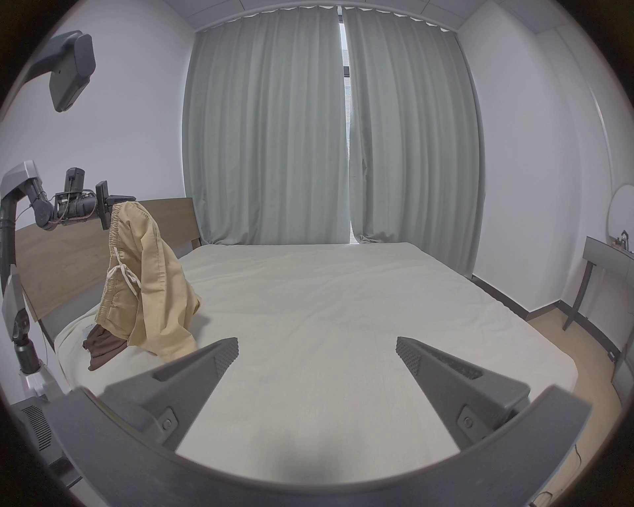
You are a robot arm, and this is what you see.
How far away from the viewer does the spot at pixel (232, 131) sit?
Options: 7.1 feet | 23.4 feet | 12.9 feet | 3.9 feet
3.9 feet

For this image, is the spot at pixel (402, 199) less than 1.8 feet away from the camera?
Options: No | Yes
No

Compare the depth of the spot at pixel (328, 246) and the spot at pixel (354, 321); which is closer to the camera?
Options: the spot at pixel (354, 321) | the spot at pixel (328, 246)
the spot at pixel (354, 321)

